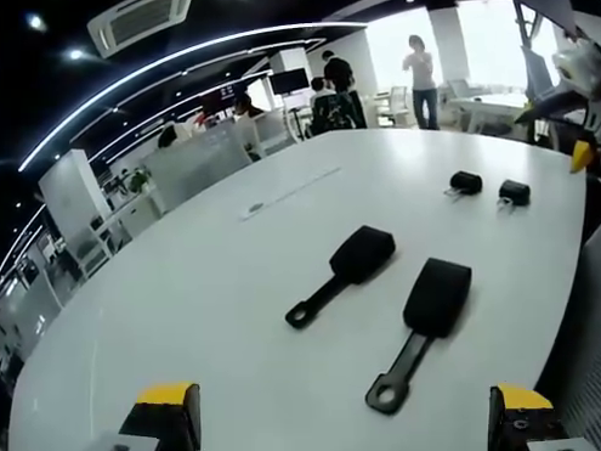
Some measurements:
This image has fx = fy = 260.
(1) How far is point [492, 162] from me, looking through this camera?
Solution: 454 millimetres
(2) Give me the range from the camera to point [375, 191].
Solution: 469 millimetres
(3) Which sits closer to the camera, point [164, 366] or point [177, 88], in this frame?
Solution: point [164, 366]
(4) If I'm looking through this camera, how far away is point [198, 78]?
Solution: 5090 millimetres
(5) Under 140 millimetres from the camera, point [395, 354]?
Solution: no
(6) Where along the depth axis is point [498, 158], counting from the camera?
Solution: 464 millimetres
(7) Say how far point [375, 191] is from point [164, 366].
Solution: 452 millimetres
